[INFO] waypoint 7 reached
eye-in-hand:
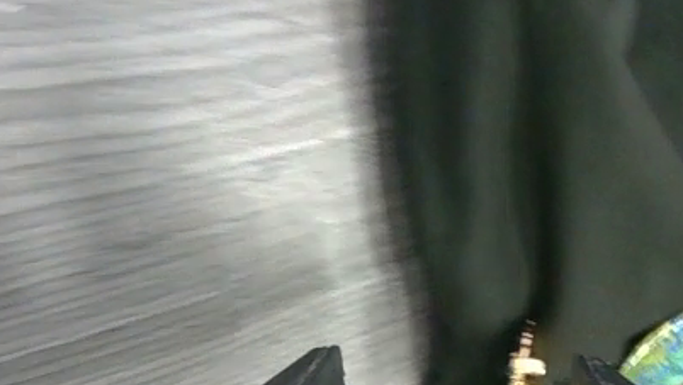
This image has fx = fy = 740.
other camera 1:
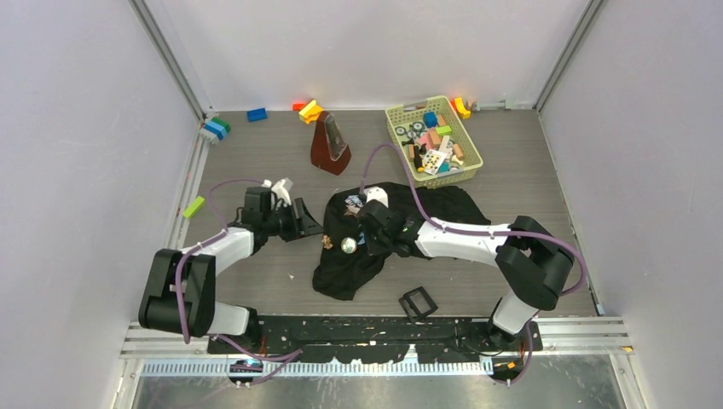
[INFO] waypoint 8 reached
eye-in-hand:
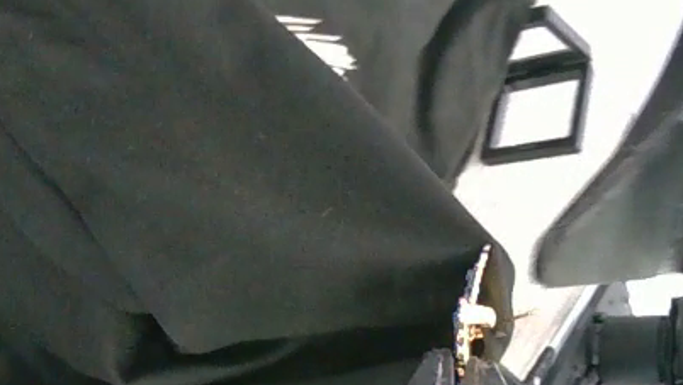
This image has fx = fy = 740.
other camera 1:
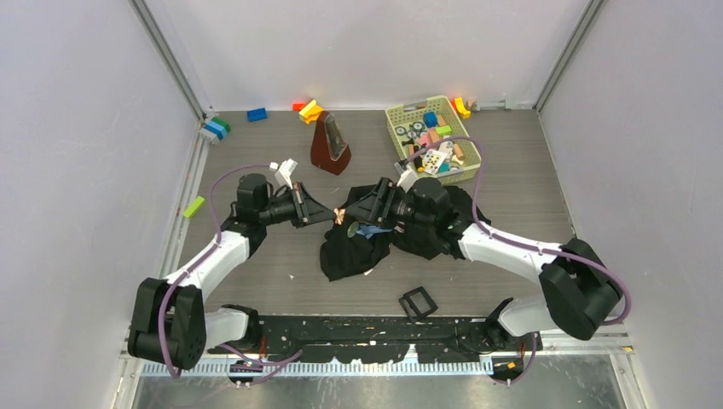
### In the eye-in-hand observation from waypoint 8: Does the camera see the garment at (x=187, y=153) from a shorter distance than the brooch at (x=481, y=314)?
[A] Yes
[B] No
B

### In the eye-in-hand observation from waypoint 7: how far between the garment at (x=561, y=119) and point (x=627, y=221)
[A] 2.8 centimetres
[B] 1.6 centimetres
A

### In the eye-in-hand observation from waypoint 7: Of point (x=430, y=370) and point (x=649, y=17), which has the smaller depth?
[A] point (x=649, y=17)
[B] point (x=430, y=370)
A

